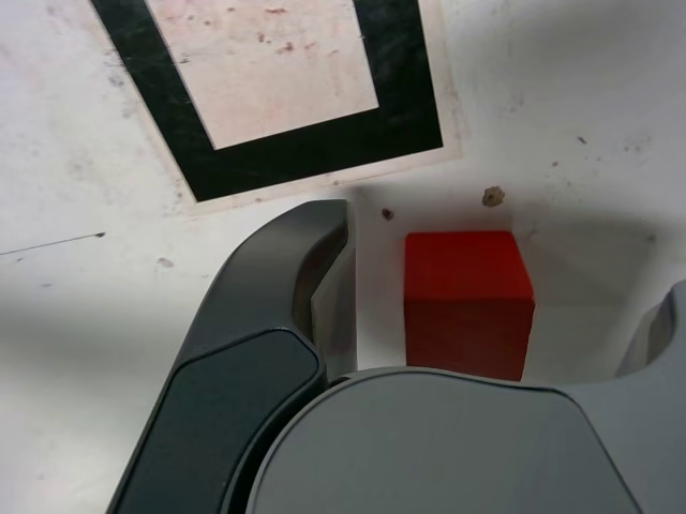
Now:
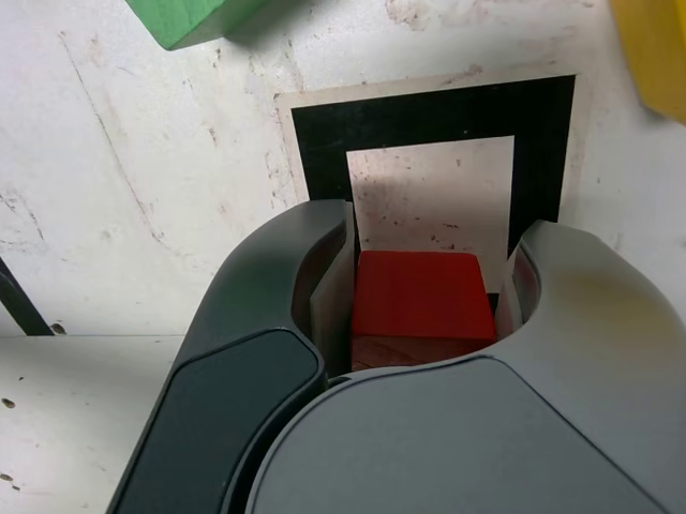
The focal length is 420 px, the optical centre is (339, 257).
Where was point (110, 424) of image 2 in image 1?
[21, 378]
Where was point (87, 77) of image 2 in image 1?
out of view
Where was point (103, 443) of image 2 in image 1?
[24, 402]
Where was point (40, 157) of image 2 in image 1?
out of view
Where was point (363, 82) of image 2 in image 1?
out of view
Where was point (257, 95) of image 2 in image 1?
out of view
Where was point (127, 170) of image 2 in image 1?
out of view
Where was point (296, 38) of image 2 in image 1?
out of view
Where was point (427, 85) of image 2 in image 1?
out of view
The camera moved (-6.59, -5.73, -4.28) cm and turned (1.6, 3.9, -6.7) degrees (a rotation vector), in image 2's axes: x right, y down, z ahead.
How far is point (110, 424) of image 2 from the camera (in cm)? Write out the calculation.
Same point in image 1: (21, 378)
Lens distortion: small
With the camera's turn undone = (21, 378) rotated by (-1.6, -3.9, 6.7) degrees = (-43, 356)
Parallax in x = -43 − 110 = -153 px
Pixels from centre = -43 − 339 = -382 px
Depth = (focal length × move right − pixels from centre × move ahead) ÷ parallax = (420 × (-6.59) − (-382) × (-4.28)) ÷ (-153) = (-2767.8 − 1634.96) ÷ (-153) = -4402.76 ÷ (-153) = 28.8 cm
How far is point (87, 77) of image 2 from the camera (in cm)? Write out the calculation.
Same point in image 1: out of view, so can't triangulate
Estimated depth ≈ 15.6 cm
